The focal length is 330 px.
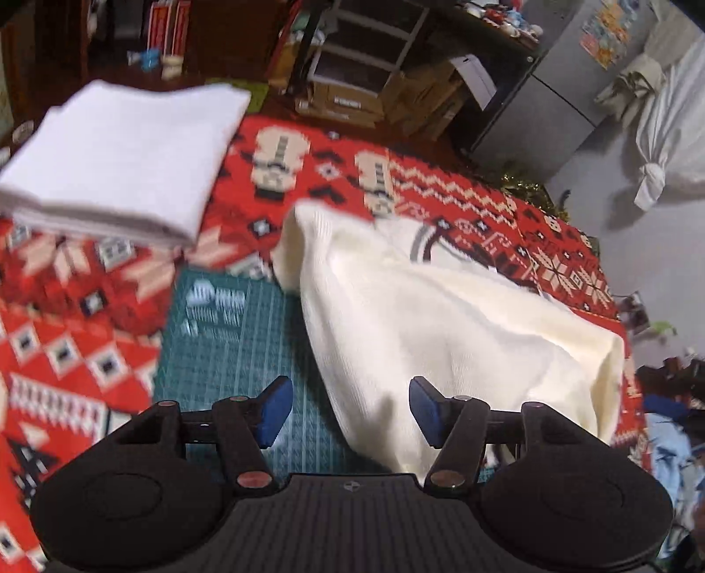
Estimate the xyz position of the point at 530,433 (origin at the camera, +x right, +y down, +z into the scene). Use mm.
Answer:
(49, 34, 76)

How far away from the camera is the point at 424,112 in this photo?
136.8 cm

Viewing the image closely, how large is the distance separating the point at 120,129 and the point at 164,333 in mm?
233

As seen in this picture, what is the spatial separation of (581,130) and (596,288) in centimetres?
134.8

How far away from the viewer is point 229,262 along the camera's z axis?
26.3 centimetres

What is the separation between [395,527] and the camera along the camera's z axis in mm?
49

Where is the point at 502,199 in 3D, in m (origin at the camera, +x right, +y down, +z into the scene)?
(0.250, -0.182, 0.491)

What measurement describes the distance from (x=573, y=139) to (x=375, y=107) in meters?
1.061

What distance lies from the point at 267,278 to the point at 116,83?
68.36 inches

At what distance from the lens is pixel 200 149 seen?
0.272 meters

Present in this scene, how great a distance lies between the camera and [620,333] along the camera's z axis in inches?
17.83

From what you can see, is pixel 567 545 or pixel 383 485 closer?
pixel 567 545

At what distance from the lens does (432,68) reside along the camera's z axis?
4.120 ft

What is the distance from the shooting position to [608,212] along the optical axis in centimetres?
119.6

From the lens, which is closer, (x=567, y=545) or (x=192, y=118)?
(x=567, y=545)

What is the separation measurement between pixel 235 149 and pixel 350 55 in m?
1.530

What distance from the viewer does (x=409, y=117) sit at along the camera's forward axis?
1421 millimetres

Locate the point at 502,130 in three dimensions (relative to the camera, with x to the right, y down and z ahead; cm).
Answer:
(73.1, -86.5, 132.3)

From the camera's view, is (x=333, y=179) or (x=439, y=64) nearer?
(x=333, y=179)

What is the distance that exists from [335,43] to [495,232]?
1.551m

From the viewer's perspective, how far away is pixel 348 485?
0.199 feet

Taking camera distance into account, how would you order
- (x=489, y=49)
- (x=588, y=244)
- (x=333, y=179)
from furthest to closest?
(x=489, y=49)
(x=588, y=244)
(x=333, y=179)

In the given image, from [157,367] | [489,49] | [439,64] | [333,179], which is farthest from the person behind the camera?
[439,64]
